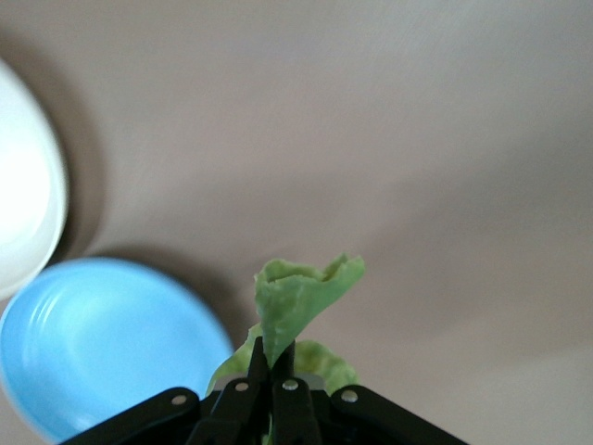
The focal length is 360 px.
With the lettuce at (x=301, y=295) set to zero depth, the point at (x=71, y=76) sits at 121 mm.
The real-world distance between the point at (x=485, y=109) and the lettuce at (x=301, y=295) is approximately 200 mm.
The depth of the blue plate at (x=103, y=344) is 312 mm.
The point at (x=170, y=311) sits 301 mm from the camera.
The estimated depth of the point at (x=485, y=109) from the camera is 247 mm.
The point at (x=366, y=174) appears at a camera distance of 265 mm.
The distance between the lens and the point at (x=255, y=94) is 254 mm.
